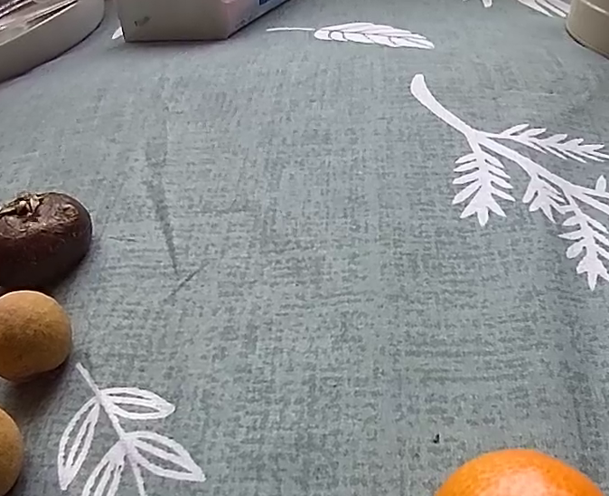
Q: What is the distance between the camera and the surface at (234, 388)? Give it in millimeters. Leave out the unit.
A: 137
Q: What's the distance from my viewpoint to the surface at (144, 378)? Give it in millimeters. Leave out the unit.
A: 144
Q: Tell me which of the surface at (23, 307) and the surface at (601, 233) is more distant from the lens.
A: surface at (601, 233)
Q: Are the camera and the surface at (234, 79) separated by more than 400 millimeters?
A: no
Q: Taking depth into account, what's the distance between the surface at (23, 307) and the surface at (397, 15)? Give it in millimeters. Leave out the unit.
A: 298
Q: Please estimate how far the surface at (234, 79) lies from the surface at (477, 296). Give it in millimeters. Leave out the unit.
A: 180
